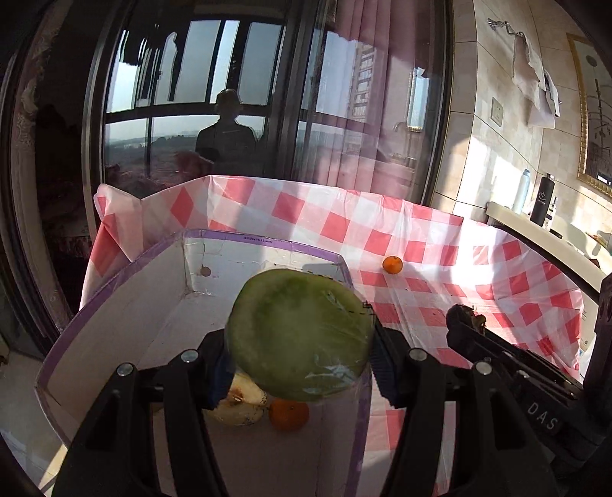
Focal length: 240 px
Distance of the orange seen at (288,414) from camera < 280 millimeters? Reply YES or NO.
YES.
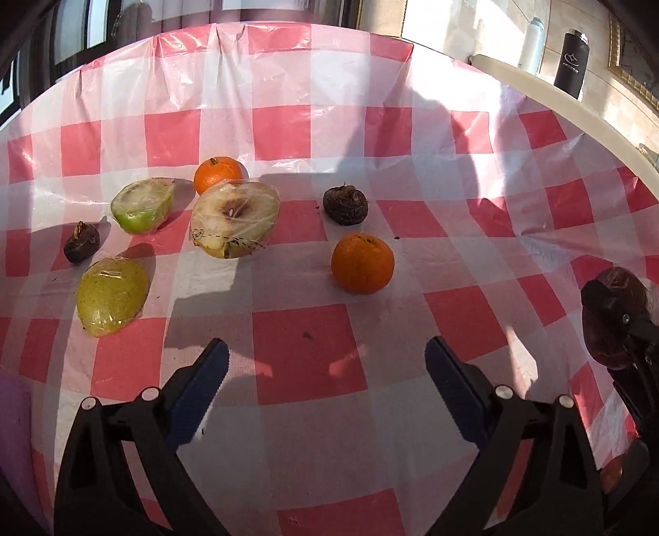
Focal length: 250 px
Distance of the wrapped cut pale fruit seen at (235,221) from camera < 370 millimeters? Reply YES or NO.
YES.
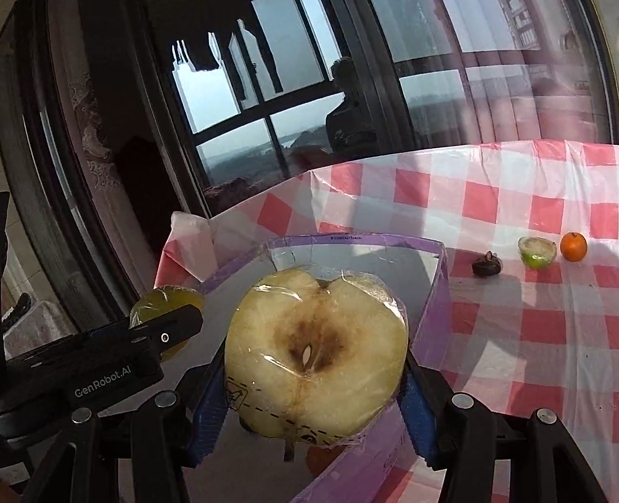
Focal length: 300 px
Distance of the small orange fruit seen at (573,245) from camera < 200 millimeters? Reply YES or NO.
NO.
